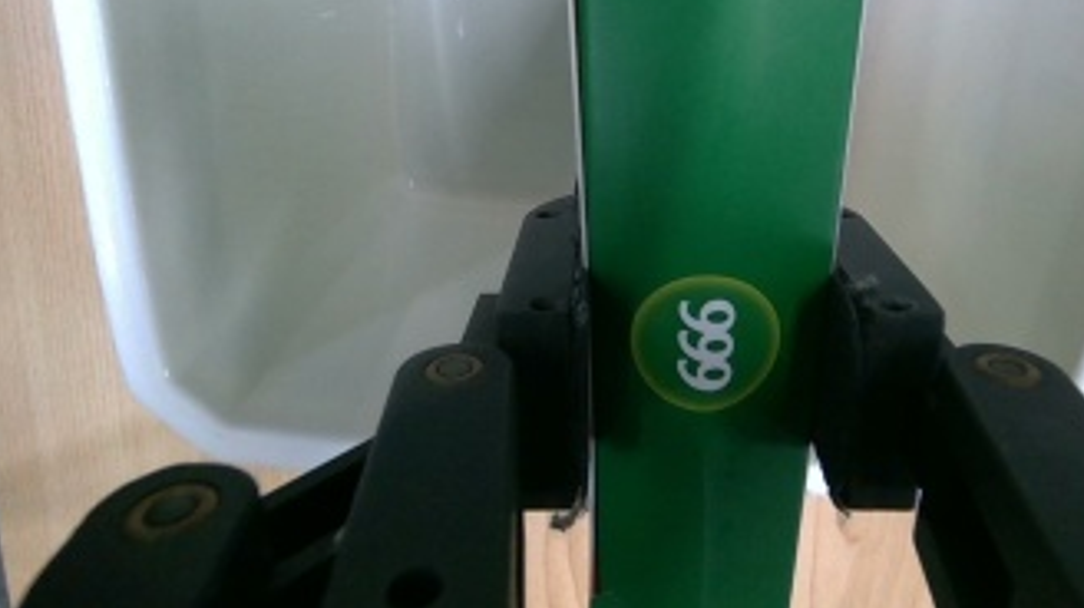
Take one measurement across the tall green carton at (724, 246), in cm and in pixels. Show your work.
Actual size ≈ 2.9 cm
Edges: (586, 246), (834, 246)
Apparent size = 834 - 586 = 248 px
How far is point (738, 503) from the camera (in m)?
0.10
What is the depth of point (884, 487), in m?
0.08
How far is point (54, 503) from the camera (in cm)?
28.7
